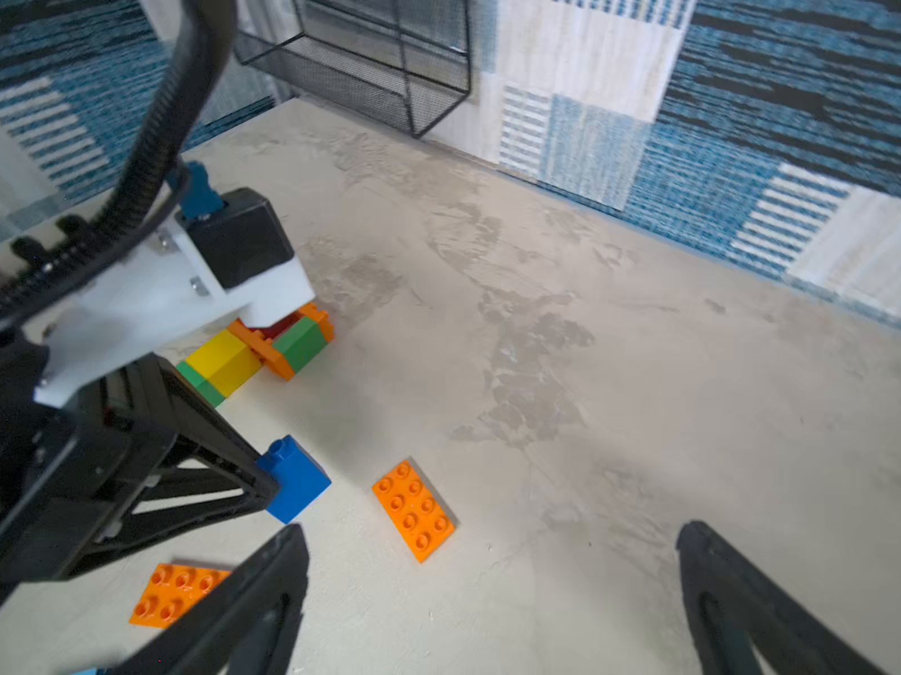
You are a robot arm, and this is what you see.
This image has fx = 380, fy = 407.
> Does the orange plate at pixel 423,523 lie on the left-hand or right-hand side of the gripper?
From what I can see, left.
> How far should I advance the hand so its fingertips are level with the orange plate at pixel 423,523, in inches?
Around 5.2 inches to go.
